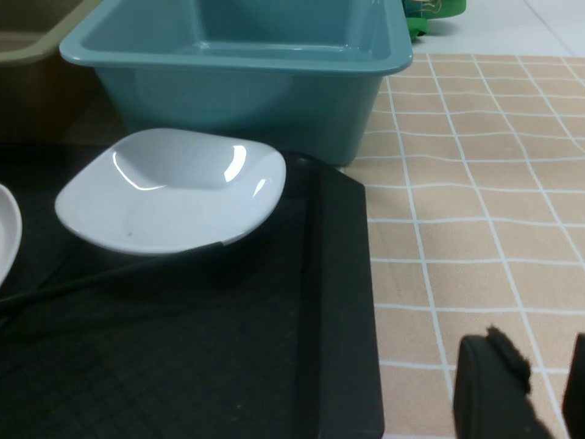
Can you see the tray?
Yes.
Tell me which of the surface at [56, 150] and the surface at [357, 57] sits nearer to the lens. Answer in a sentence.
In the depth comparison of the surface at [56, 150] and the surface at [357, 57], the closer one is the surface at [56, 150].
